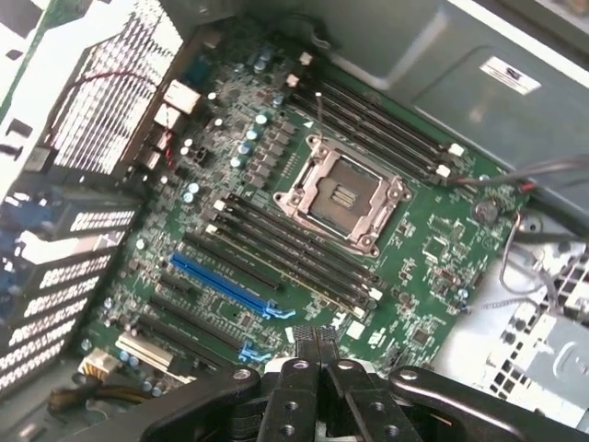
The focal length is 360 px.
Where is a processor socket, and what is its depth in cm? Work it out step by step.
Location: (342, 197)
Opposite edges: (300, 172), (386, 221)
Apparent size = √((386 - 300)² + (221 - 172)²) = 99 px
True size ≈ 8.5 cm
Depth = focal length × true size / apparent size = 360 × 8.5 / 99 = 30.9 cm
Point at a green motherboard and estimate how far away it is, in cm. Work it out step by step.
Location: (217, 234)
Opposite edges: (152, 179), (452, 327)
Apparent size = √((452 - 152)² + (327 - 179)²) = 335 px
True size ≈ 29.3 cm
Depth = focal length × true size / apparent size = 360 × 29.3 / 335 = 31.5 cm
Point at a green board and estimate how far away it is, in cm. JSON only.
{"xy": [433, 244], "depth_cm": 31.8}
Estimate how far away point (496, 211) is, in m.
0.311
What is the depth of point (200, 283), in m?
0.315
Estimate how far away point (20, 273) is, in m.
0.202
